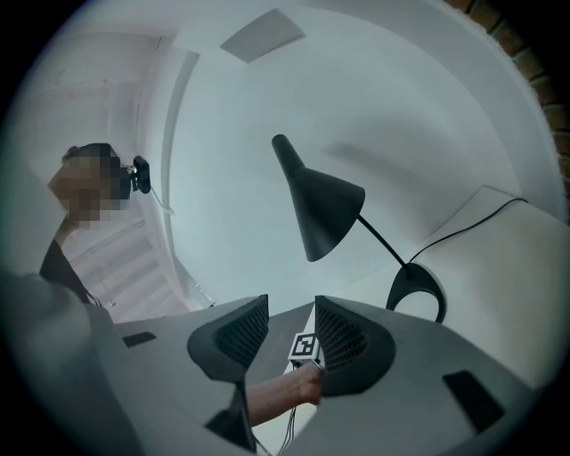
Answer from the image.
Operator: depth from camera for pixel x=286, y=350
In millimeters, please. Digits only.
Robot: 448
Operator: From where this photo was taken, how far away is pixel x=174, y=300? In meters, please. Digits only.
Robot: 3.405
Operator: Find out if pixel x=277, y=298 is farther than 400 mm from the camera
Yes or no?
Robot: Yes.
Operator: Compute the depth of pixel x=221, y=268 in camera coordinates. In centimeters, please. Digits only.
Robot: 92.1
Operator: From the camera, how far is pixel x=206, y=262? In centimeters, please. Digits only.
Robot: 102.0
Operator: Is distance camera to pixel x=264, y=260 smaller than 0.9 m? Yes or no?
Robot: Yes.
